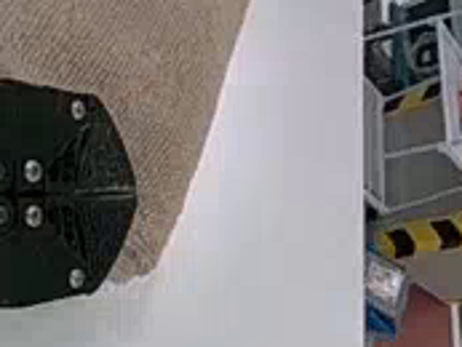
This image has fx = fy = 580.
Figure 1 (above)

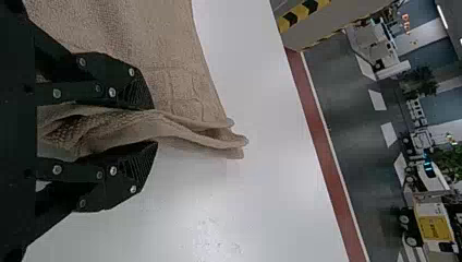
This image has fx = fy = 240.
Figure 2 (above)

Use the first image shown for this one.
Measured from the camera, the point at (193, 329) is 0.3m away.
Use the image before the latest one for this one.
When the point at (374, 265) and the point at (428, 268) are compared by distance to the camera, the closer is the point at (374, 265).
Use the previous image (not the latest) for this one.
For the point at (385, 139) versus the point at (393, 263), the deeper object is the point at (385, 139).
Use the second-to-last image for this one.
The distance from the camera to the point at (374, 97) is 2.4m.
